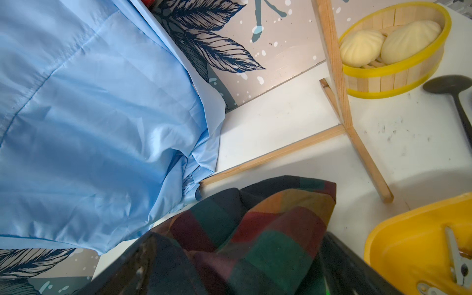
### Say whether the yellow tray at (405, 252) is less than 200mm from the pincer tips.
No.

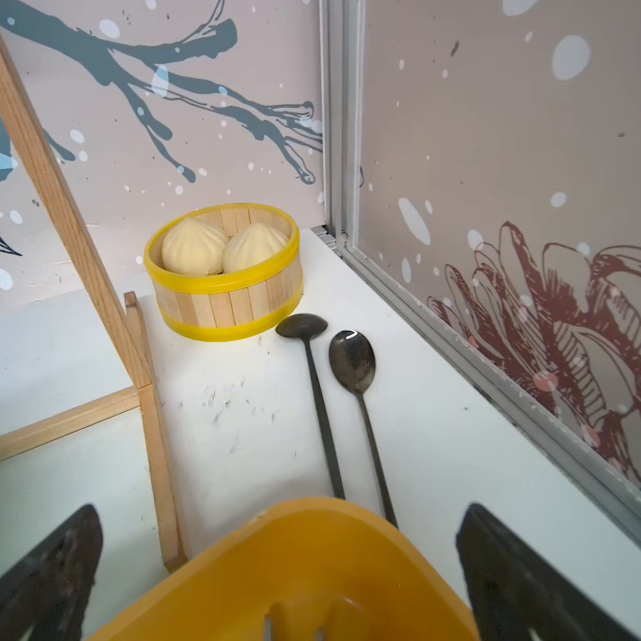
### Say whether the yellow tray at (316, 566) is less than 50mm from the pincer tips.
No.

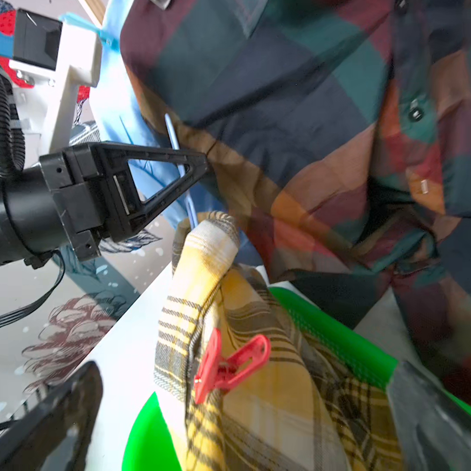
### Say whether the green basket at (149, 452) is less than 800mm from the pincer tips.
Yes.

